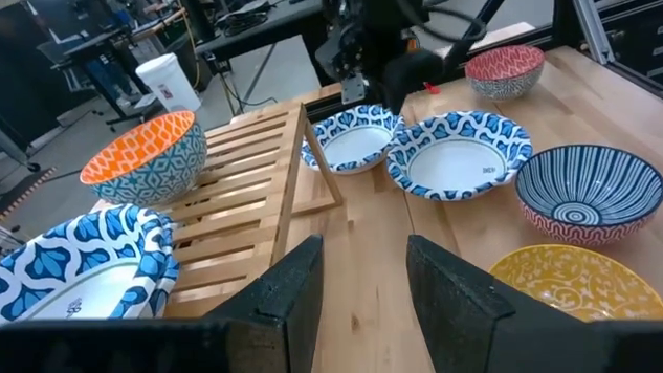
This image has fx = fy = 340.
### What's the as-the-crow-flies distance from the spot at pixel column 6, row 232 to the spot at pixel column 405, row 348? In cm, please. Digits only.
352.4

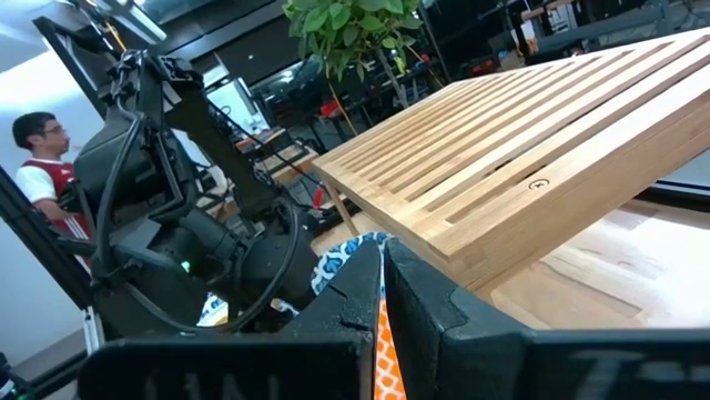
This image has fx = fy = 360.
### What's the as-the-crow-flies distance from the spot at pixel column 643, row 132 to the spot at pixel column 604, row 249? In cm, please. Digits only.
22.0

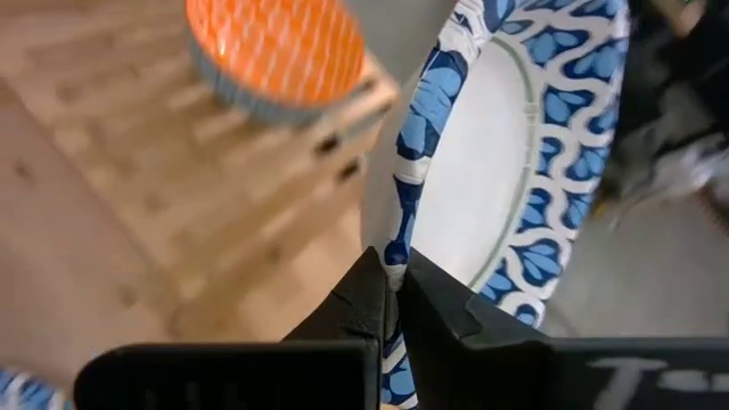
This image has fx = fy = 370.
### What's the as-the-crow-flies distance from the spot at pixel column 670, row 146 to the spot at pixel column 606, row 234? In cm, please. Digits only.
118.1

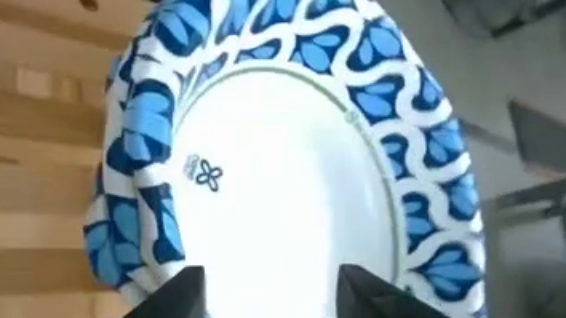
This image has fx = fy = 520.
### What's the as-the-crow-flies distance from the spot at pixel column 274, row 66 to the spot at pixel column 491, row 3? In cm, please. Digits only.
361.2

